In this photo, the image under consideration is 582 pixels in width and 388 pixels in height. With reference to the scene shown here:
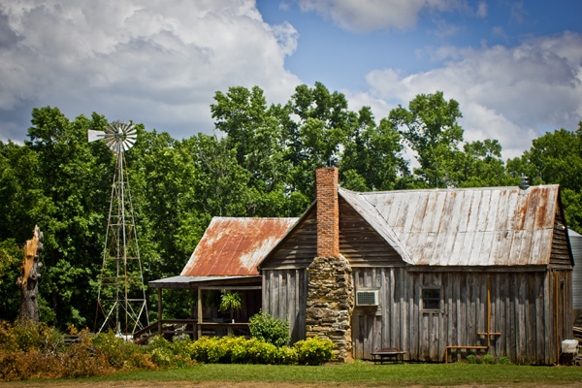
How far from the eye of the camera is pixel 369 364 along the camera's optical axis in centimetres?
2422

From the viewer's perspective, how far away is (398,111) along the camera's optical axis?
196ft

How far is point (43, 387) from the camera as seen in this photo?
17.9 meters

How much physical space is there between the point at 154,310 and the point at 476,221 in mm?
28088

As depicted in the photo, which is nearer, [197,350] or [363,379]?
[363,379]

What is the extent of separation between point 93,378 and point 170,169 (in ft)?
99.9

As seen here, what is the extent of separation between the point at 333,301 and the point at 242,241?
9.37m

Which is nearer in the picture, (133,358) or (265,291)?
(133,358)

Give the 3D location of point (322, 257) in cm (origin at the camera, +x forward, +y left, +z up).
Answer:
(2541, -113, -228)

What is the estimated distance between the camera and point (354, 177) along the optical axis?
171 feet

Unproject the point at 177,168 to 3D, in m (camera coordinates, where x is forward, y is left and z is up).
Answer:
(49.19, 7.92, 1.79)

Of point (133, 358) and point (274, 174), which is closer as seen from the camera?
point (133, 358)

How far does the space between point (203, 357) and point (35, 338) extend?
6002 mm

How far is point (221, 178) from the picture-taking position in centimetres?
5006

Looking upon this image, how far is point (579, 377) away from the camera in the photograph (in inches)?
734

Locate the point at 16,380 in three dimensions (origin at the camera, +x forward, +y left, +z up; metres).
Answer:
(19.55, 7.57, -5.16)

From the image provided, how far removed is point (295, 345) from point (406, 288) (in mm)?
4448

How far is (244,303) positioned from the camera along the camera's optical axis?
1264 inches

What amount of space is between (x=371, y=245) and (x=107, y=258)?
841 inches

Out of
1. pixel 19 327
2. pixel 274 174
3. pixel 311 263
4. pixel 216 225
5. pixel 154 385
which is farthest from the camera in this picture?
pixel 274 174

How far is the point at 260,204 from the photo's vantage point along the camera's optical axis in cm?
5028

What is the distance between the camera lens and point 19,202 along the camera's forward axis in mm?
42344

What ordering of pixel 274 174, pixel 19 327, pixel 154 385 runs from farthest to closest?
pixel 274 174
pixel 19 327
pixel 154 385
